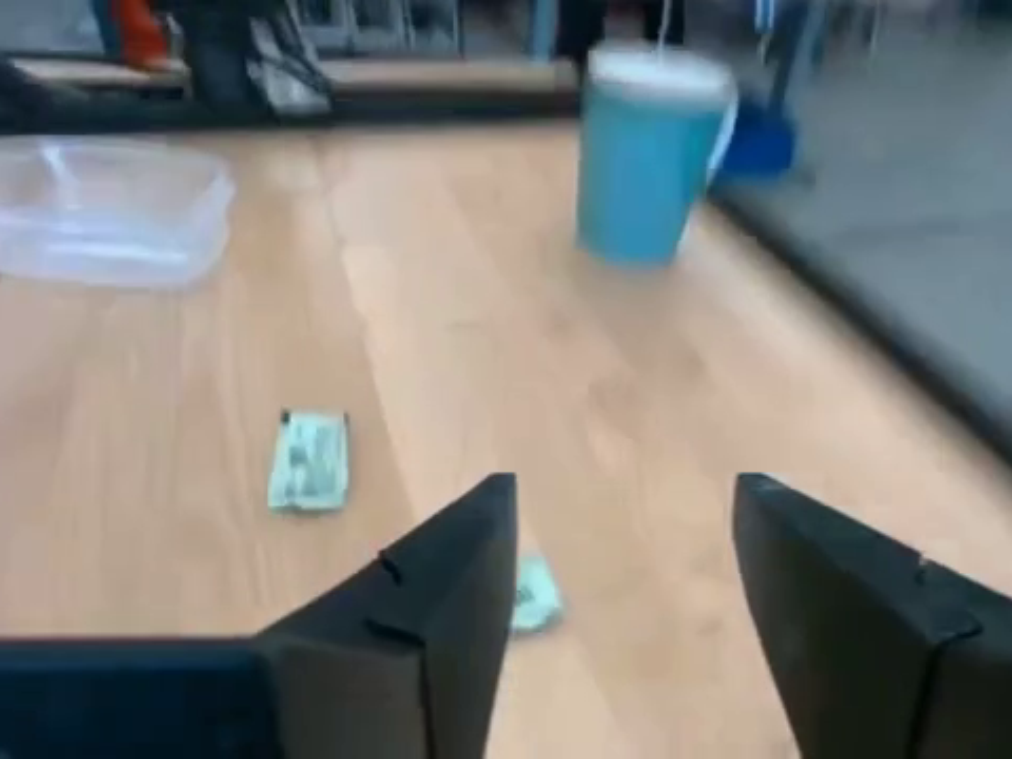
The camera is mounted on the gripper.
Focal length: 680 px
Question: If a gripper can open just wide enough to grasp the cup, can it open wide enough to grasp the pale green packet at 308,481?
Answer: yes

Question: A tray lid slides in from the camera's right side. Which is hidden first: the cup or the pale green packet at 308,481?
Answer: the cup

Question: Taking horizontal pixel position as a number rising toward the right, does the cup score higher than the pale green packet at 308,481?
Answer: yes

Question: If the cup and the pale green packet at 308,481 were moved into a crowded drawer, which would need the larger clear patch, the cup or the pale green packet at 308,481?
Answer: the cup

